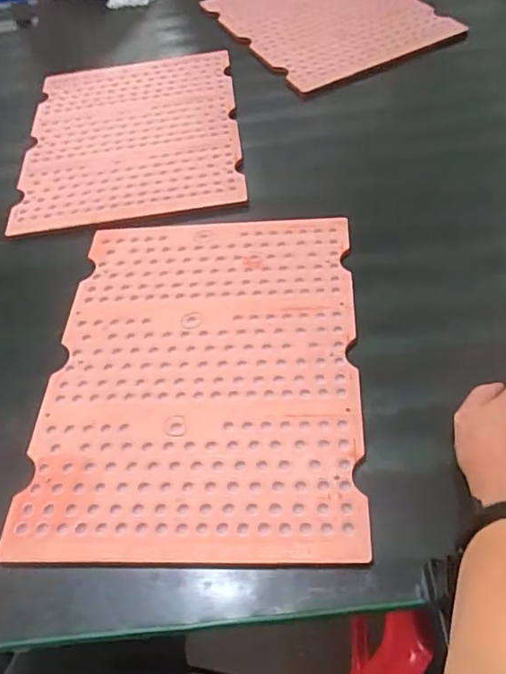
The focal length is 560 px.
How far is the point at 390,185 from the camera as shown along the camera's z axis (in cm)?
69.3

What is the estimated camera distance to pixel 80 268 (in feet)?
2.15

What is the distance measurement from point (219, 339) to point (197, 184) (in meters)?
0.26

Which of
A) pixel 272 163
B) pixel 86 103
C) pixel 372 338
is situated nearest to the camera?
pixel 372 338

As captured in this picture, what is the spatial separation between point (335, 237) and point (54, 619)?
45.6 cm

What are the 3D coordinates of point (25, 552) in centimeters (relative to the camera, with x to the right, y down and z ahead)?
(-18.1, 17.2, 45.1)

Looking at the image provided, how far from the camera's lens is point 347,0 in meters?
1.04

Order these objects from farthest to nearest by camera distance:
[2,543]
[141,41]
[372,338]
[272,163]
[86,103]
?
[141,41] → [86,103] → [272,163] → [372,338] → [2,543]

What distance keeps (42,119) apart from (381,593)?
2.613ft

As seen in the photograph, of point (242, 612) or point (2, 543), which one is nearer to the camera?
point (242, 612)

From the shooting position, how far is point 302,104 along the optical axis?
86.1 cm

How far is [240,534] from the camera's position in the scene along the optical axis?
0.44 meters

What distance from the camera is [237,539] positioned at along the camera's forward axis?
43.7 cm

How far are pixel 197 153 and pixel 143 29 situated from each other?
21.36 inches

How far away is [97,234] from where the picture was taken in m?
0.68

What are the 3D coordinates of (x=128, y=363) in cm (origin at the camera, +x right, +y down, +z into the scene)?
(-12.1, 2.7, 55.7)

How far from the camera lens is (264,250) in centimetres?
63.8

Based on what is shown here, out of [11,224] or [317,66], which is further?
[317,66]

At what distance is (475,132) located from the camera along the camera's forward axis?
29.71 inches

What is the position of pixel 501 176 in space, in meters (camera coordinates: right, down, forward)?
(0.309, -0.199, 0.698)

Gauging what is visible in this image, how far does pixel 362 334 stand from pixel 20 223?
17.56 inches

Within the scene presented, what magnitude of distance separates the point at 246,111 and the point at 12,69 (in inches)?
17.95

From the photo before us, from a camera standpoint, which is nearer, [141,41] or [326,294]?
[326,294]
